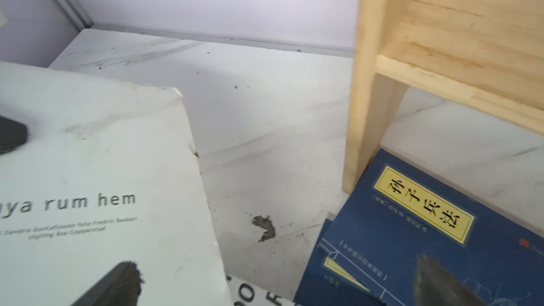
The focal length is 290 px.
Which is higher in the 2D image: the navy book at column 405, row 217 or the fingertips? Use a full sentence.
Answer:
In the 2D image, the navy book at column 405, row 217 appears higher than the fingertips.
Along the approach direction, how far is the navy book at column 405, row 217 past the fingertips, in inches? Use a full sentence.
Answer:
Along the gripper's pointing direction, the navy book at column 405, row 217 lies ahead of the fingertips by 6.1 inches.
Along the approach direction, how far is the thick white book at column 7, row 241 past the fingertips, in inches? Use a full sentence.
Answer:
Along the gripper's pointing direction, the thick white book at column 7, row 241 lies ahead of the fingertips by 1.9 inches.
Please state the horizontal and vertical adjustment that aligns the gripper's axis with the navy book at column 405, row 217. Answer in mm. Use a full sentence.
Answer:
The in-plane displacement from the gripper axis to the navy book at column 405, row 217 amounts to 142 millimetres to the right and 138 millimetres down.
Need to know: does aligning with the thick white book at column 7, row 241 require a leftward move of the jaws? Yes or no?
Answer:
Yes.
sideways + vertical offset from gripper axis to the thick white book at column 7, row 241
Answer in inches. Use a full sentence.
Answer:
The in-plane displacement from the gripper axis to the thick white book at column 7, row 241 amounts to 5.5 inches to the left and 1.6 inches down.
